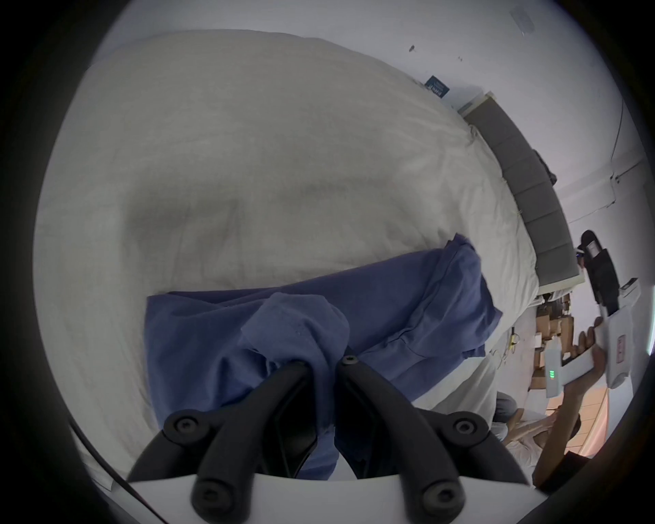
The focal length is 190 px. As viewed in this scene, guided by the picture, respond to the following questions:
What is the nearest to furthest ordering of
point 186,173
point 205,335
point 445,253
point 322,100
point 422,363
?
1. point 205,335
2. point 186,173
3. point 422,363
4. point 445,253
5. point 322,100

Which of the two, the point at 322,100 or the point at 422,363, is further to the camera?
the point at 322,100

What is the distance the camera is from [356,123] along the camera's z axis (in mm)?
271

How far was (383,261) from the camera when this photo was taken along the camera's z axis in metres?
0.209

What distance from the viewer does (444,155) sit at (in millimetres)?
401

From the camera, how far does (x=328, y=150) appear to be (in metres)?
0.226

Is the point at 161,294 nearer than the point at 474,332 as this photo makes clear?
Yes

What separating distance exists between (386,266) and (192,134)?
0.268 m

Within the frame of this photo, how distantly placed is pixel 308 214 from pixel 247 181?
0.071 meters

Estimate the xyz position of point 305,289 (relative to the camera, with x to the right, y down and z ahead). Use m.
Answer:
(-0.019, 0.023, 0.163)

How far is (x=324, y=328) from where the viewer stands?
0.359ft

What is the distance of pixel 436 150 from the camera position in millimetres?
384

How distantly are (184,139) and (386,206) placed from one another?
0.266 metres

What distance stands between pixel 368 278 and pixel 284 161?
0.514 feet

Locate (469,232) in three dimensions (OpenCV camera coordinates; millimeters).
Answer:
(314, -66, 354)

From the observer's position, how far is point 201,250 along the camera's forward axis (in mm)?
142

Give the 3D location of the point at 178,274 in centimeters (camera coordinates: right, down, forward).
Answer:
(-12.4, 0.9, 12.9)

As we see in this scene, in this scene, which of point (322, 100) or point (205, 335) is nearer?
point (205, 335)

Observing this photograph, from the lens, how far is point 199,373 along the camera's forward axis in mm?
105

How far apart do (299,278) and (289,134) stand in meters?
0.182

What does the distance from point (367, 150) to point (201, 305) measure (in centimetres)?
29.0

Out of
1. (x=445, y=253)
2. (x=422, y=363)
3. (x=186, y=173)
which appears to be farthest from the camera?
(x=445, y=253)

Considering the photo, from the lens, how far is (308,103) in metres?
0.239
